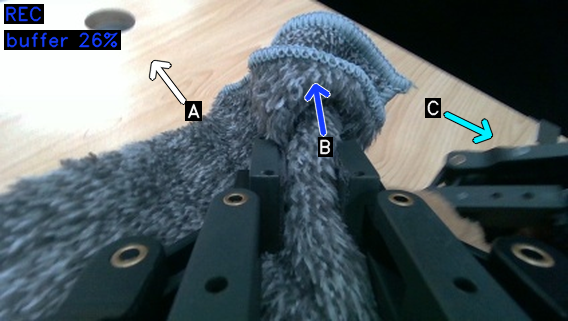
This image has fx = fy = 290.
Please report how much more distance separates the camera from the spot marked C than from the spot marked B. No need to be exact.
212 mm.
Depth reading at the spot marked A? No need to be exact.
291 mm.
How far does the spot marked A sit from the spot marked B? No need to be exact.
249 mm.
